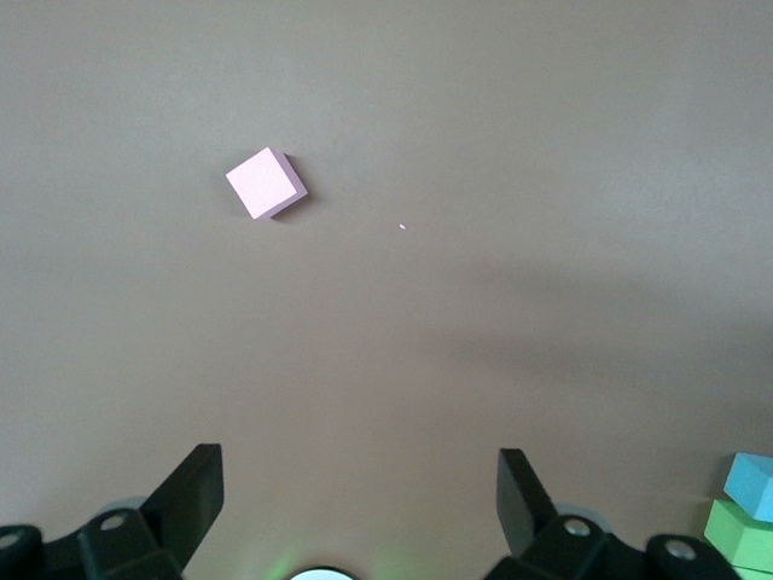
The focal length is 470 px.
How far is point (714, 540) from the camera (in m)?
0.652
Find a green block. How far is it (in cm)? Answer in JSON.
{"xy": [742, 538], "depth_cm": 61.0}
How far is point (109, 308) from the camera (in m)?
0.640
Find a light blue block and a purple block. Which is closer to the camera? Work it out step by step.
Light blue block: pixel (750, 480), depth ~ 61.6 cm
Purple block: pixel (267, 181), depth ~ 53.2 cm
Comparison: 53.2 < 61.6
Closer to the camera: purple block
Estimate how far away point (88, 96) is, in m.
0.582
